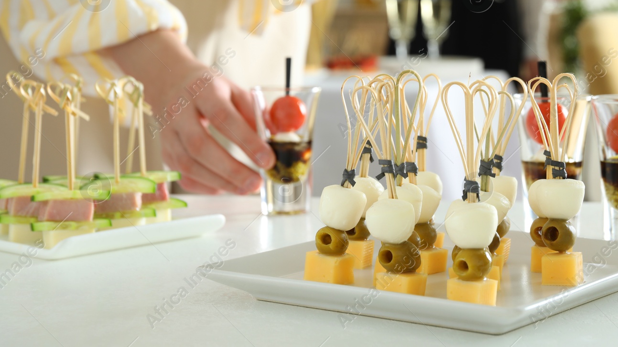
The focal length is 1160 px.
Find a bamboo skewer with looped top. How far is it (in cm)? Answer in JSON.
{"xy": [470, 131], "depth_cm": 55.0}
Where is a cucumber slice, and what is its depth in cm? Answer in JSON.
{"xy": [71, 225], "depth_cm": 66.4}
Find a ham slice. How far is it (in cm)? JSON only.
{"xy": [66, 211], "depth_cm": 66.3}
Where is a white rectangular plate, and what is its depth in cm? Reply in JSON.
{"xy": [437, 307], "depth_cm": 49.8}
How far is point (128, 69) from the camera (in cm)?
85.4
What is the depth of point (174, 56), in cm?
82.0
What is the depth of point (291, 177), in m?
0.803
